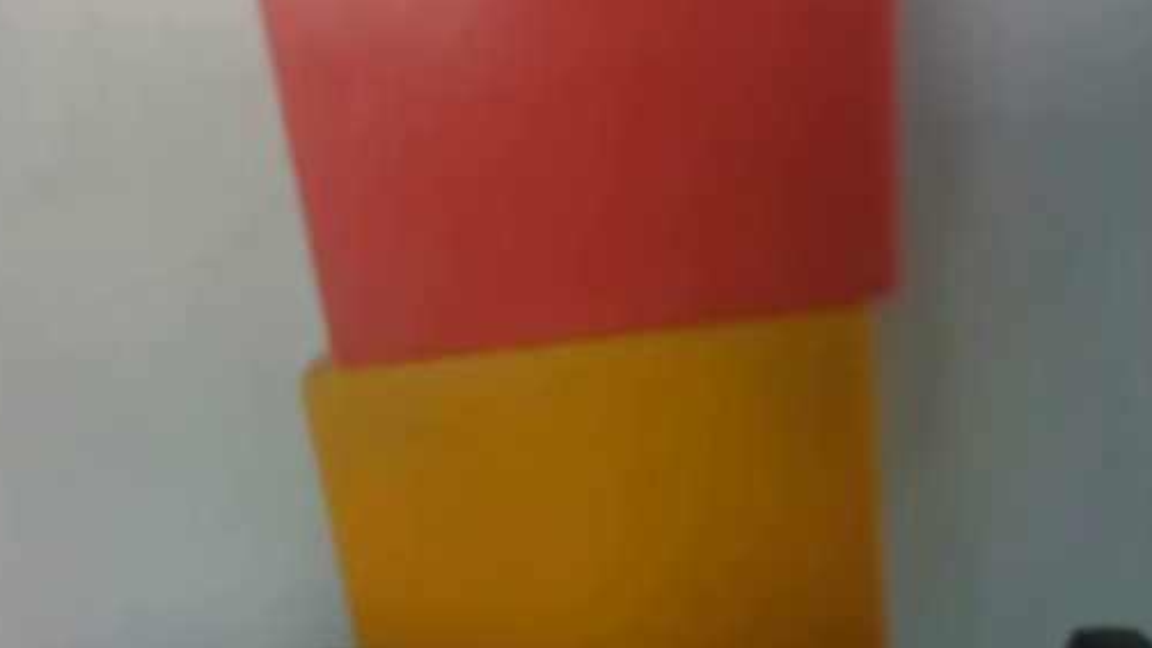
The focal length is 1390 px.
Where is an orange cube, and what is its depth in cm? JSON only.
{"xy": [617, 566], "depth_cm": 9.8}
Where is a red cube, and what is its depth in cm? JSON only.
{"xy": [571, 62], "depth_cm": 8.9}
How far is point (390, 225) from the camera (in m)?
0.090
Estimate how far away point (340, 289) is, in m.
0.090
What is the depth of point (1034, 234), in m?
0.133
